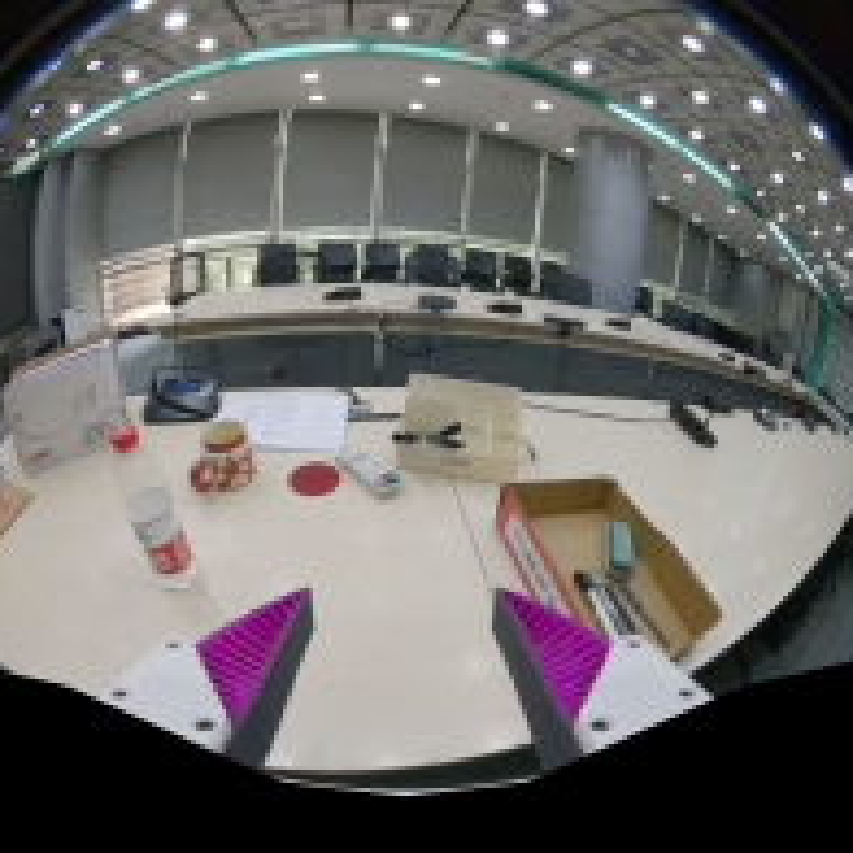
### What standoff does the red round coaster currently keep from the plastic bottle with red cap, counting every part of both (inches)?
8.8 inches

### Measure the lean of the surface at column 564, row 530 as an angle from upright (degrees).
90 deg

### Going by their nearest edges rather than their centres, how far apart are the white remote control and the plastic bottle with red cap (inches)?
11.5 inches

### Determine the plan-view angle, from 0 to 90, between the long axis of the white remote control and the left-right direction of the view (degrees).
44 deg

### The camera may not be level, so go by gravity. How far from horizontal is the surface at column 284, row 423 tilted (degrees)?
3 deg

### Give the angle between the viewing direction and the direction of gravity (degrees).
61 deg

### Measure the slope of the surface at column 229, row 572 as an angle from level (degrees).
0 deg

